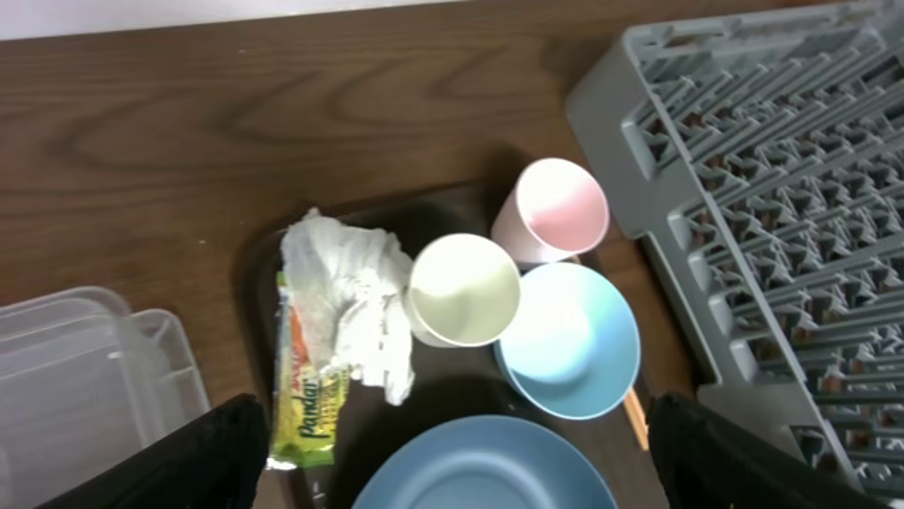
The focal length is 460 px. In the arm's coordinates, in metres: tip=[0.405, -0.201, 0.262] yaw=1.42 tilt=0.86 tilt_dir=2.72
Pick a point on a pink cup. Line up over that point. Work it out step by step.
Pink cup: pixel (551, 225)
Going straight down, the gripper lands at: (345, 424)
Error right in the picture ≈ 0.151 m
Error up in the picture ≈ 0.159 m
Picture right, in the arm's axes = (cos(yaw), sin(yaw)) = (cos(1.42), sin(1.42)) = (0.150, 0.989)
Picture up, in the arm's axes = (-sin(yaw), cos(yaw)) = (-0.989, 0.150)
Move = error right × picture right + error up × picture up = 0.151 × (0.150, 0.989) + 0.159 × (-0.989, 0.150) = (-0.135, 0.173) m
Target = tip + move = (0.405, -0.201) + (-0.135, 0.173) = (0.270, -0.028) m
Length of the move = √((-0.135)² + 0.173²) = 0.219 m
Lined up already (within 0.02 m)? 0.219 ≥ 0.02, so no
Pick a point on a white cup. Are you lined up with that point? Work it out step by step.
White cup: pixel (462, 294)
Going straight down, the gripper lands at: (345, 424)
Error right in the picture ≈ 0.065 m
Error up in the picture ≈ 0.085 m
Picture right, in the arm's axes = (cos(yaw), sin(yaw)) = (cos(1.42), sin(1.42)) = (0.150, 0.989)
Picture up, in the arm's axes = (-sin(yaw), cos(yaw)) = (-0.989, 0.150)
Move = error right × picture right + error up × picture up = 0.065 × (0.150, 0.989) + 0.085 × (-0.989, 0.150) = (-0.074, 0.077) m
Target = tip + move = (0.405, -0.201) + (-0.074, 0.077) = (0.331, -0.124) m
Length of the move = √((-0.074)² + 0.077²) = 0.107 m
Lined up (within 0.02 m)? 0.107 ≥ 0.02, so no
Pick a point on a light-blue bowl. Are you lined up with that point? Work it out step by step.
Light-blue bowl: pixel (569, 344)
Going straight down, the gripper lands at: (345, 424)
Error right in the picture ≈ 0.183 m
Error up in the picture ≈ 0.068 m
Picture right, in the arm's axes = (cos(yaw), sin(yaw)) = (cos(1.42), sin(1.42)) = (0.150, 0.989)
Picture up, in the arm's axes = (-sin(yaw), cos(yaw)) = (-0.989, 0.150)
Move = error right × picture right + error up × picture up = 0.183 × (0.150, 0.989) + 0.068 × (-0.989, 0.150) = (-0.040, 0.191) m
Target = tip + move = (0.405, -0.201) + (-0.040, 0.191) = (0.365, -0.010) m
Length of the move = √((-0.040)² + 0.191²) = 0.195 m
Lined up (within 0.02 m)? 0.195 ≥ 0.02, so no
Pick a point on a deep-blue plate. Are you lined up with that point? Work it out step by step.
Deep-blue plate: pixel (488, 461)
Going straight down, the gripper lands at: (345, 424)
Error right in the picture ≈ 0.105 m
Error up in the picture ≈ -0.025 m
Picture right, in the arm's axes = (cos(yaw), sin(yaw)) = (cos(1.42), sin(1.42)) = (0.150, 0.989)
Picture up, in the arm's axes = (-sin(yaw), cos(yaw)) = (-0.989, 0.150)
Move = error right × picture right + error up × picture up = 0.105 × (0.150, 0.989) + (-0.025) × (-0.989, 0.150) = (0.040, 0.100) m
Target = tip + move = (0.405, -0.201) + (0.040, 0.100) = (0.445, -0.101) m
Length of the move = √(0.040² + 0.100²) = 0.108 m
Lined up (within 0.02 m)? 0.108 ≥ 0.02, so no
